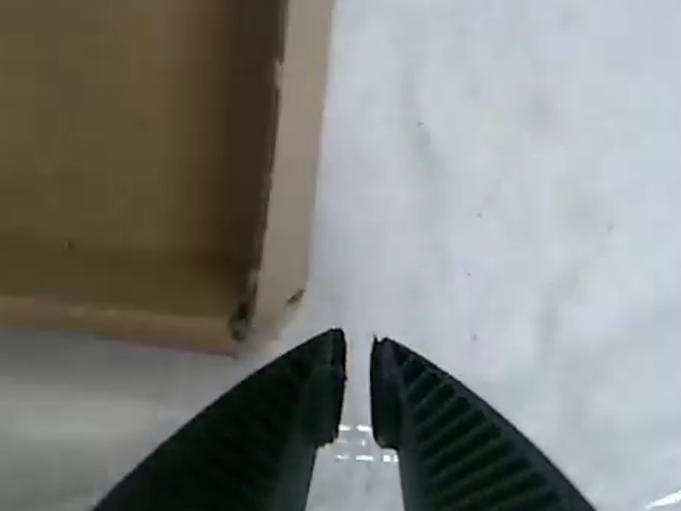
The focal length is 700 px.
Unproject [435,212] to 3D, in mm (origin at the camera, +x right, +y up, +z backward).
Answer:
(21, 9, -152)

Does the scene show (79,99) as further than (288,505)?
Yes

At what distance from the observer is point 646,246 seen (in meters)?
0.146

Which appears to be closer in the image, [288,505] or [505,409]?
[288,505]

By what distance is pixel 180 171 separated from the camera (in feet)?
0.527

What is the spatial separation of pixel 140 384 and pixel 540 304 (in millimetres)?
93

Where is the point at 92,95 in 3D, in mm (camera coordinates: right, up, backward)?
(-55, 36, -163)

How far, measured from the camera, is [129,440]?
0.540 feet

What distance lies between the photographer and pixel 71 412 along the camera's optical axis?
166 millimetres

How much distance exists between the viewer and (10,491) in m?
0.169

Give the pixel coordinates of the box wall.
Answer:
[294, 144]

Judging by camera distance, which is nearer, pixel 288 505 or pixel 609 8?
pixel 288 505

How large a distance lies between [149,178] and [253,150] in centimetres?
2.4

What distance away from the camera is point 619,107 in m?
0.146

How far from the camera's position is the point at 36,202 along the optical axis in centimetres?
16.5

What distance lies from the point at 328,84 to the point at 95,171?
56 millimetres

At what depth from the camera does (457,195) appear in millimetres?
152

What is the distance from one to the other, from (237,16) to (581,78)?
0.076 m
